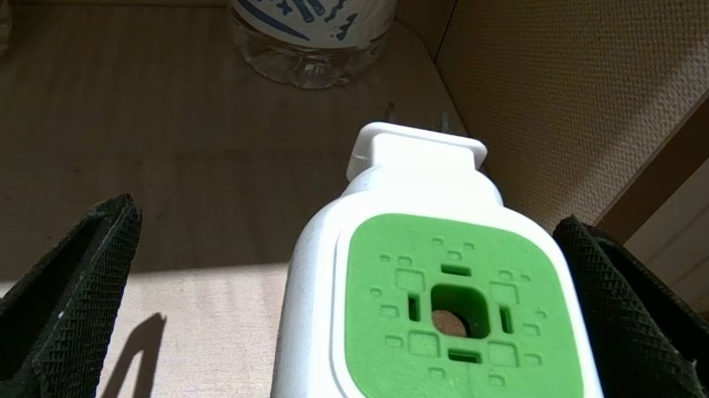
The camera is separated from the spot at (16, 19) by 233 mm.
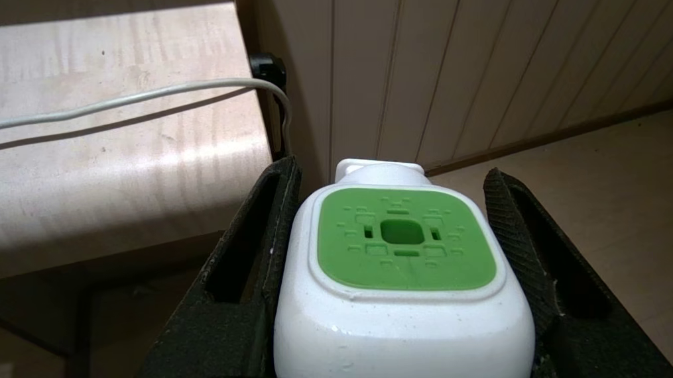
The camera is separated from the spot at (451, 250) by 83 mm.
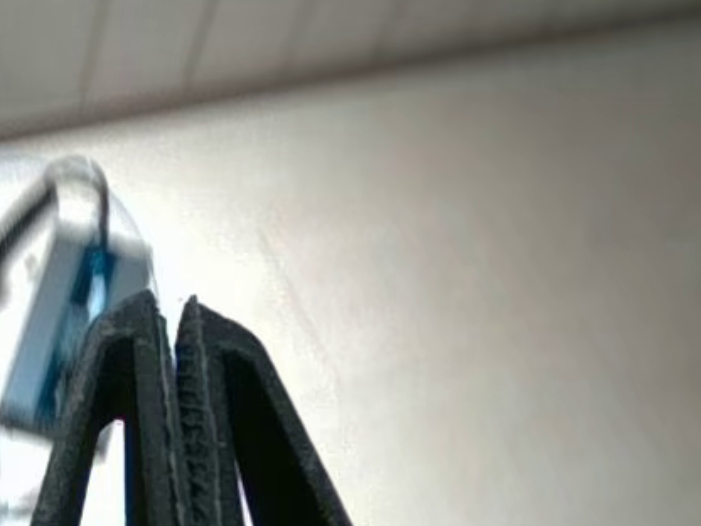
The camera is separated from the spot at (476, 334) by 1146 mm.
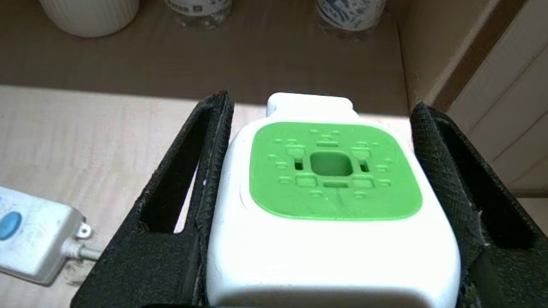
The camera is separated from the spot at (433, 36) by 332 mm.
